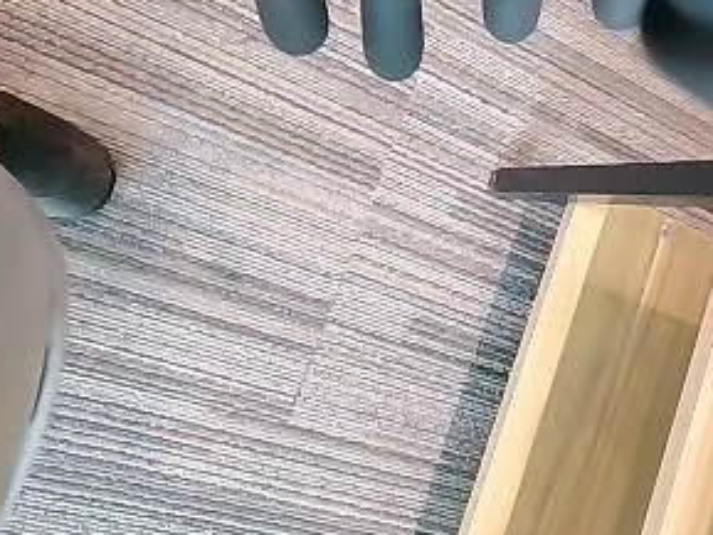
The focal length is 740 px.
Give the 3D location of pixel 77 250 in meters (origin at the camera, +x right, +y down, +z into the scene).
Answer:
(-0.192, -0.014, 0.538)

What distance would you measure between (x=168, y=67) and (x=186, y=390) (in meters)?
0.237

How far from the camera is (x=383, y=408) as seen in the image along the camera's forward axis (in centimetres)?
63.0

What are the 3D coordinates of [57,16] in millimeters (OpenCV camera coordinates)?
(-203, -173, 511)

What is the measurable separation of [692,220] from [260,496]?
397mm

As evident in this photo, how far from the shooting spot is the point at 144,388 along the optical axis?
22.29 inches

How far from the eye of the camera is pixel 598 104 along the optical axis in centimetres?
66.1

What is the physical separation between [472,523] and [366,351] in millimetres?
151

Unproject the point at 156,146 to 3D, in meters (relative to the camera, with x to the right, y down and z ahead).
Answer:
(-0.143, -0.089, 0.544)

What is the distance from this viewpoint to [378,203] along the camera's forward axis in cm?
60.6

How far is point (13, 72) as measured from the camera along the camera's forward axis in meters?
0.508

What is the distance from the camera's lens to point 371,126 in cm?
59.5

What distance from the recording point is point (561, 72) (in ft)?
2.119

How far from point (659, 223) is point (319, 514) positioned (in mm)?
352

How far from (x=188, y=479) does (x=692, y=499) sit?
0.357 m

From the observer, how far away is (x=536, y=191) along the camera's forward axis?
1.876 ft

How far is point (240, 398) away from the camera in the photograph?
1.935 ft

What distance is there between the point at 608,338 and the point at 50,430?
1.320ft
